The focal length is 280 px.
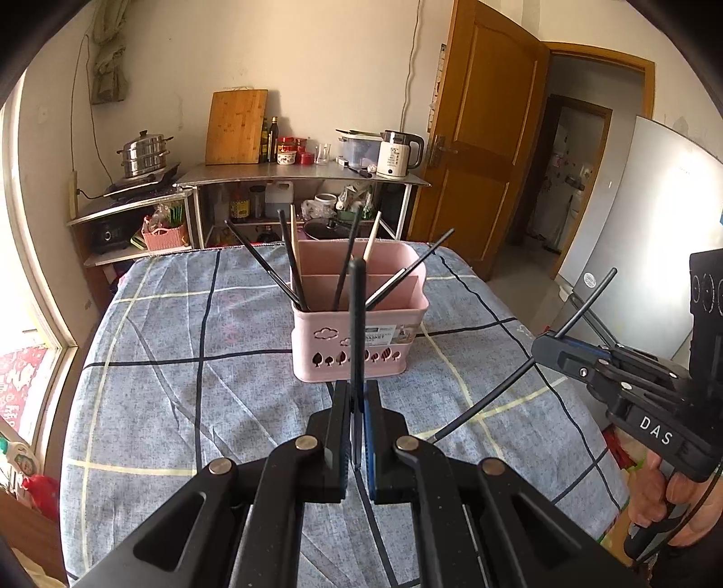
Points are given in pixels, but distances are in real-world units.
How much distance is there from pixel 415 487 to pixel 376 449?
1.8cm

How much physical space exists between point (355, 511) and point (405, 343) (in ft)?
0.658

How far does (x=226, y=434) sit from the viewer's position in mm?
256

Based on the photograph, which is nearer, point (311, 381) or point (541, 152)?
point (311, 381)

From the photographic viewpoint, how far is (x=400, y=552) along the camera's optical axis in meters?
0.190

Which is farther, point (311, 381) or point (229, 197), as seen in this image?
point (229, 197)

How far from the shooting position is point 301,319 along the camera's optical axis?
0.274 meters

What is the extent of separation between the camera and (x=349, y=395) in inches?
4.34

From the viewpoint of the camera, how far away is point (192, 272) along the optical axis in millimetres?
466

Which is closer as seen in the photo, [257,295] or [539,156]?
[257,295]

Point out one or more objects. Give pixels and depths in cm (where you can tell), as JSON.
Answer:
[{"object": "wall", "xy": [317, 67]}, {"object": "checked cloth", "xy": [180, 384], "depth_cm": 29.0}]

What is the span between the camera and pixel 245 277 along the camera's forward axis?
0.472 metres

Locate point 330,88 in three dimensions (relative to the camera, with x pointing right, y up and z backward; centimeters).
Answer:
(-15.9, 127.9, -116.3)

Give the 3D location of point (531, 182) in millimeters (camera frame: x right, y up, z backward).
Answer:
(1959, 1517, -2436)

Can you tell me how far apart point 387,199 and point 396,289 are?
1434 millimetres

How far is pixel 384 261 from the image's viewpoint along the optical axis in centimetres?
35.1

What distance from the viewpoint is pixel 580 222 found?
1987 millimetres

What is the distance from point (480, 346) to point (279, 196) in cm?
136.7
